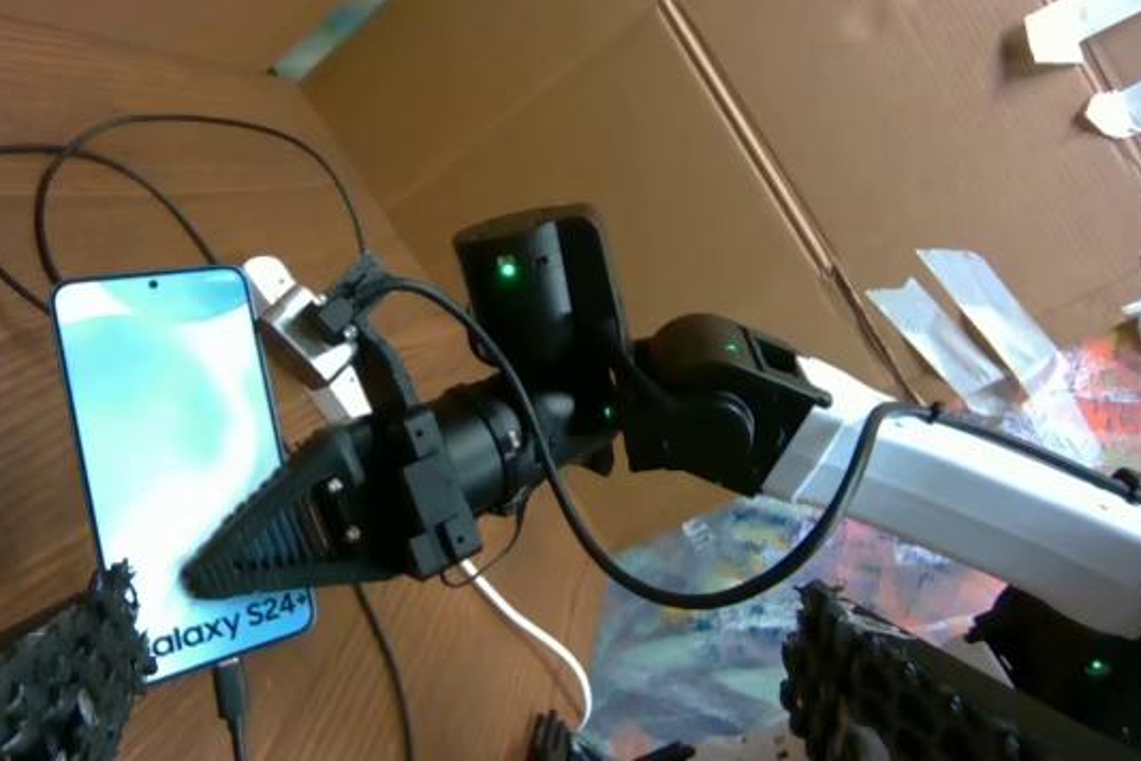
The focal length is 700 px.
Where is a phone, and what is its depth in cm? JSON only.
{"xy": [157, 334], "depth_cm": 27.0}
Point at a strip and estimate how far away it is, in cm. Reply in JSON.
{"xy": [934, 334], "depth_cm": 82.0}
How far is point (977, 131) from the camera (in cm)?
75.4
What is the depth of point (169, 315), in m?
0.273
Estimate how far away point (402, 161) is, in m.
0.954
